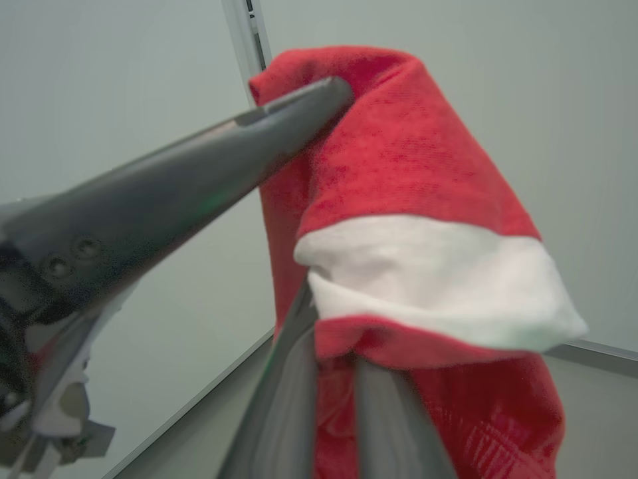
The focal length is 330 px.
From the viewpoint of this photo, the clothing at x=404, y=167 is 82 millimetres away.
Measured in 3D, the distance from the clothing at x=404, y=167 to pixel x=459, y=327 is 40 millimetres.
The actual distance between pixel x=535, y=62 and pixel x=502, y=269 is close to 535 millimetres.
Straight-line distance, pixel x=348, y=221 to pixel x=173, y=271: 572 millimetres.
